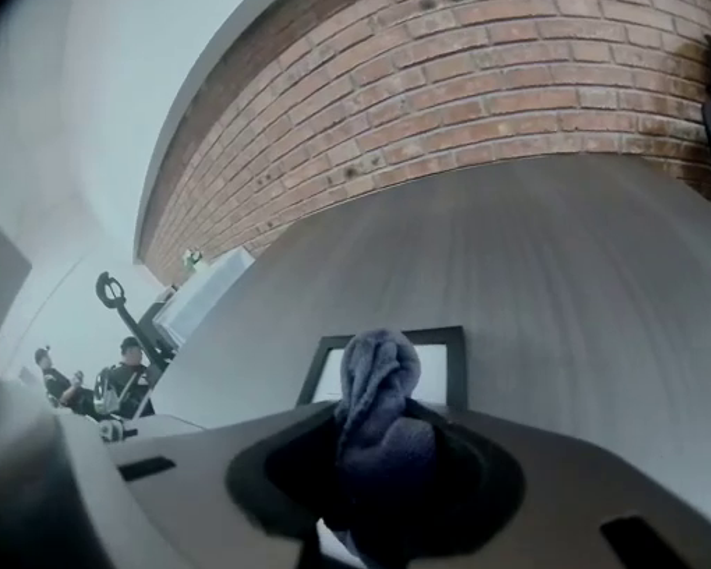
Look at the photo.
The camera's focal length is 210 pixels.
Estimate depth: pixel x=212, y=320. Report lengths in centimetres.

51 centimetres

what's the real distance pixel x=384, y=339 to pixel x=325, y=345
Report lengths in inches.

6 inches

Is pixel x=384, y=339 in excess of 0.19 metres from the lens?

no

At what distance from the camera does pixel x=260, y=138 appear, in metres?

0.68 metres

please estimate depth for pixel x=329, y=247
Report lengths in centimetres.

47 centimetres

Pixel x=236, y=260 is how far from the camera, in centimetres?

114 centimetres

